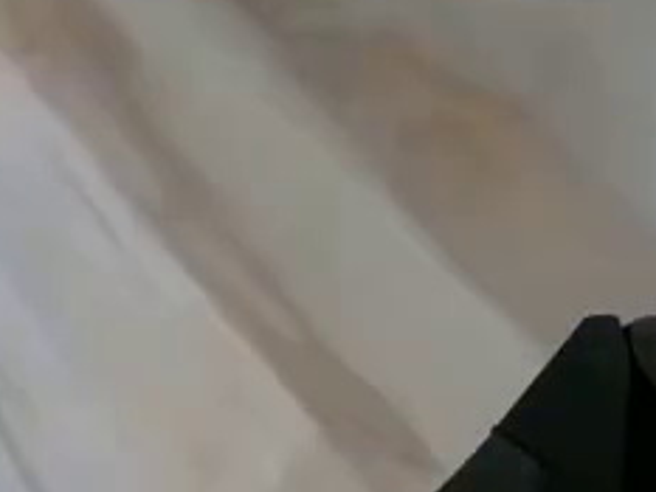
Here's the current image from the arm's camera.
The front-to-back separation from the spot at x=319, y=319 back to the spot at x=133, y=482 is 4.0 cm.
The picture puts the spot at x=648, y=1 at a depth of 13.1 cm.
Behind the spot at x=626, y=279, at a greater camera distance, sits the spot at x=46, y=201, by 10.9 cm.
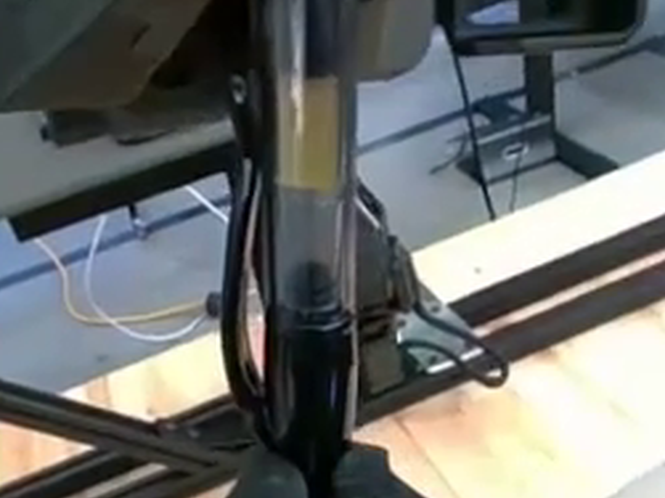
The front-to-back separation from the spot at x=70, y=104 back to the spot at x=454, y=96 is 293.3 cm.
The picture puts the spot at x=457, y=255 at a depth of 81.0 cm.
Behind the spot at x=430, y=319, at a greater camera distance, sits the spot at x=494, y=202, by 176.2 cm.
